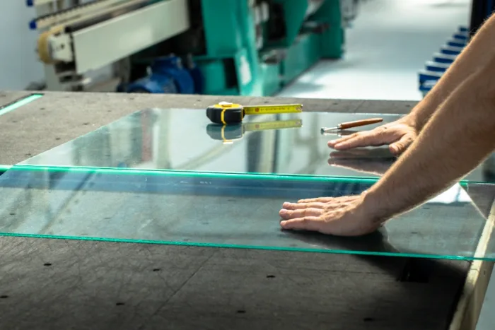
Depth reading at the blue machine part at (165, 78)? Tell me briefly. Looks like 4.32 m.
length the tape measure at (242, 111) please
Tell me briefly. Approximately 0.20 m.
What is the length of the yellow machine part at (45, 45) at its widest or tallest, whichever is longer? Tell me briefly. Somewhere around 0.10 m.
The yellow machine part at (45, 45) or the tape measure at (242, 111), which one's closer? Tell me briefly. The tape measure is the nearer one.
